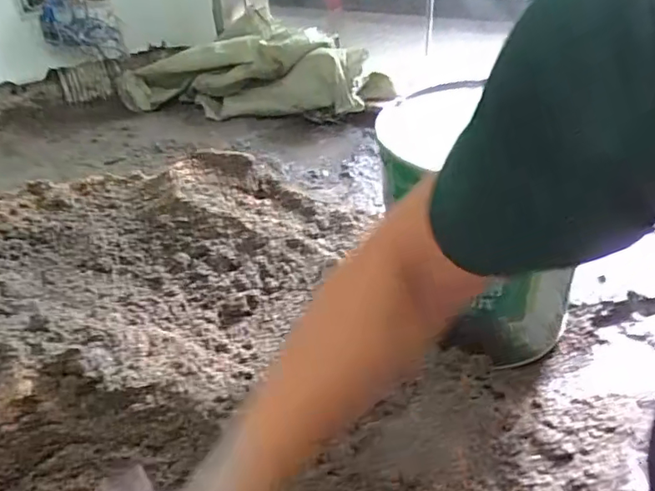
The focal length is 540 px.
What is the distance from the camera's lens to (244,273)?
0.91m

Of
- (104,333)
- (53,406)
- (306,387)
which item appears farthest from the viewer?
(104,333)

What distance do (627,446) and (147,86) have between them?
5.212 feet

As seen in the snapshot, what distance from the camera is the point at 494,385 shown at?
74.4cm

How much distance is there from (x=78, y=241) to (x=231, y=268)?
0.28 meters

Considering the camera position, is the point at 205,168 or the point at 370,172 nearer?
the point at 205,168

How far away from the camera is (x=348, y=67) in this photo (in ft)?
5.34

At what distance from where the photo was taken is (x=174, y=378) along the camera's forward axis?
61.0 cm

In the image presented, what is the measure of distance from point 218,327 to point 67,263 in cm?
30.7

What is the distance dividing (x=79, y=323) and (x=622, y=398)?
2.299 feet

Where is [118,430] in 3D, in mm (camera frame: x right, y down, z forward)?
(-225, 198, 575)

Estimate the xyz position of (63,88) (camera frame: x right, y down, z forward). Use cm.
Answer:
(-95.9, -57.0, 189.0)

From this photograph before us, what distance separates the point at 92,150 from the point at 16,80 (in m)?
0.73

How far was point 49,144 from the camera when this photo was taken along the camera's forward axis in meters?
1.64

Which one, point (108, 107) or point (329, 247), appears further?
point (108, 107)

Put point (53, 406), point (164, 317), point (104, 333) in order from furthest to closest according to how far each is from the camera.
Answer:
point (164, 317) → point (104, 333) → point (53, 406)

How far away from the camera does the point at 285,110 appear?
1658 millimetres

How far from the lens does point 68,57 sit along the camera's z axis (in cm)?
173.5

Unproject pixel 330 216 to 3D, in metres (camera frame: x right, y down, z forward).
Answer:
(0.005, -0.062, 1.118)

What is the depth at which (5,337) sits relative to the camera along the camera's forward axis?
1.850 ft

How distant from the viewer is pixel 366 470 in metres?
0.61

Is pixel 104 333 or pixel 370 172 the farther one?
pixel 370 172

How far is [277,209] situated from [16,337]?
0.63 metres
